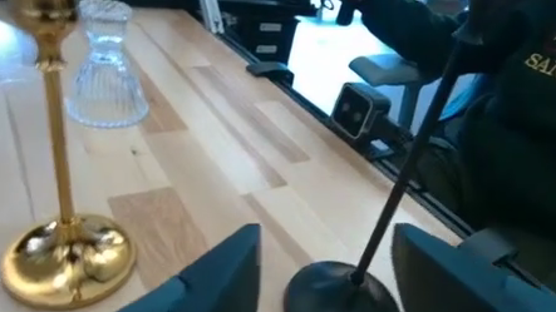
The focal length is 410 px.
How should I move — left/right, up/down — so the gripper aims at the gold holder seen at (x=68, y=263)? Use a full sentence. You point straight at the gold holder after moving 12.9 cm to the left and 6.1 cm down.
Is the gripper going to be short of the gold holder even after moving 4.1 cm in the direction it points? Yes.
